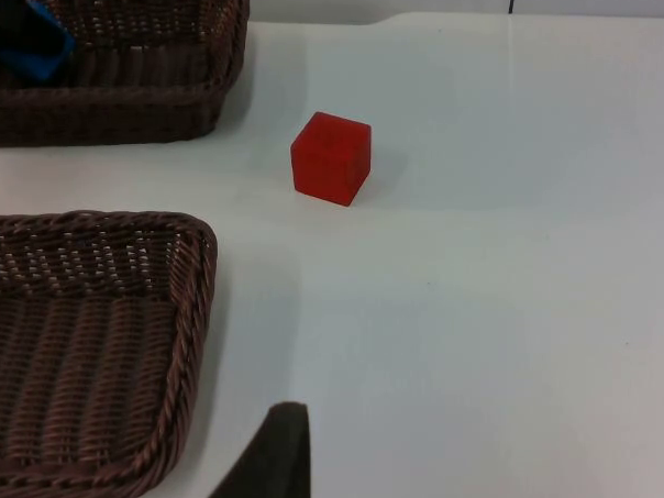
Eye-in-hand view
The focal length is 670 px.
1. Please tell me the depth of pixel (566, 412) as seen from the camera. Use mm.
Its depth is about 412 mm.
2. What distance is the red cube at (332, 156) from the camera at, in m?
Its depth is about 0.512 m.
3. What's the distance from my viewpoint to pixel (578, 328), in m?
0.453 m or so.
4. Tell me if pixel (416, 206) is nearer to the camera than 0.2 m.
No
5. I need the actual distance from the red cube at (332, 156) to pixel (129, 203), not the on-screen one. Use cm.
Around 17.5 cm, point to point.
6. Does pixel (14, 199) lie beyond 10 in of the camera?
Yes
